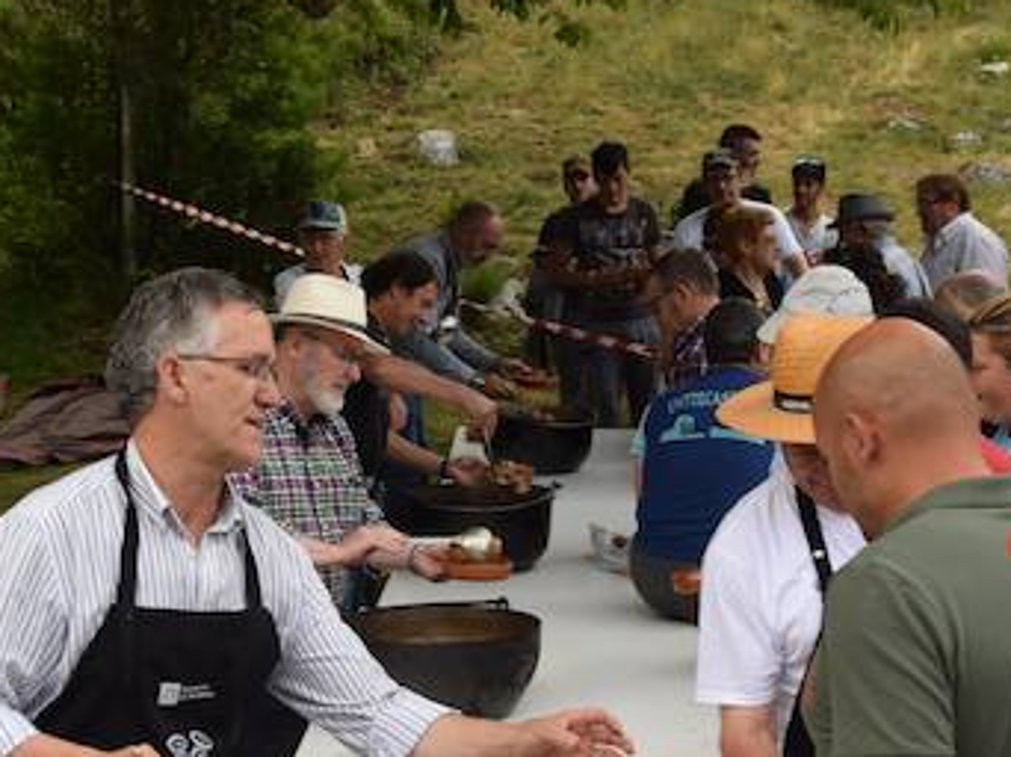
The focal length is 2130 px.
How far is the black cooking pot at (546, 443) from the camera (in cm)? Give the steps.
Endpoints: (492, 430), (589, 455)
Actual size ≈ 36.7 cm
Size in the image = sqrt((589 - 492)^2 + (455 - 430)^2) = 100 px
Distance from the camera = focal length * actual size / size in the image = 2130 * 36.7 / 100 = 781.7 cm
